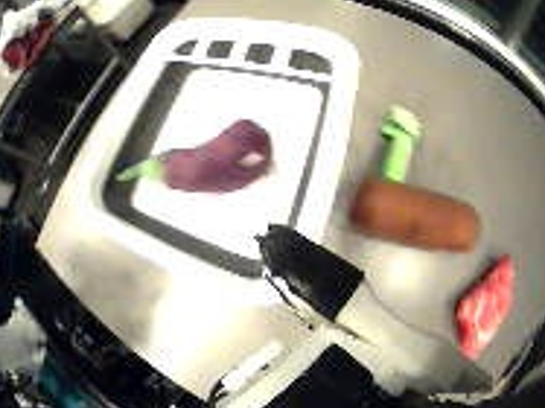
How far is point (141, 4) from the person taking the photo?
3.687ft

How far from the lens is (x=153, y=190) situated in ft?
1.08

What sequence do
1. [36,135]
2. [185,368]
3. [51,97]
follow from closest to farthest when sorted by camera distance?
1. [185,368]
2. [51,97]
3. [36,135]

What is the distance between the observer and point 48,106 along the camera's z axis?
1181 millimetres

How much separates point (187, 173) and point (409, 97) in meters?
0.44

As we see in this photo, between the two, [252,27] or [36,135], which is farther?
[36,135]

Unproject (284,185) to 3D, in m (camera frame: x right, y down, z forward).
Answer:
(0.018, -0.027, 0.328)

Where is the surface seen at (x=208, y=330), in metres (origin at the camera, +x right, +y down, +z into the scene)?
(-0.091, 0.205, 0.317)

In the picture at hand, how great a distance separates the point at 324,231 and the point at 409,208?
0.13m

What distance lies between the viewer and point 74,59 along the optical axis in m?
1.28

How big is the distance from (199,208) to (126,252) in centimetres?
17.4

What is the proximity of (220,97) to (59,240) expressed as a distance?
47.3 cm

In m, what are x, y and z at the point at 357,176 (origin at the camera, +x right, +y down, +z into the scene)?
(0.140, -0.043, 0.360)

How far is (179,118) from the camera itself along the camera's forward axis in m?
0.35

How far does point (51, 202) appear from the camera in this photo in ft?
3.47

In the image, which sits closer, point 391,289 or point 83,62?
point 391,289

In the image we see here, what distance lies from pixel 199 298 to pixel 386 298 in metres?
0.29

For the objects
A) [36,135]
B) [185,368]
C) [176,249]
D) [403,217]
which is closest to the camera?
[176,249]

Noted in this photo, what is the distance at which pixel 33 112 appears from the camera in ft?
3.86

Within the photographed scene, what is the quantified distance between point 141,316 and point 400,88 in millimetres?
647

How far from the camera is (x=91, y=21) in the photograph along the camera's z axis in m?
0.71

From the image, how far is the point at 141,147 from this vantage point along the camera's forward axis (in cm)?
31.8
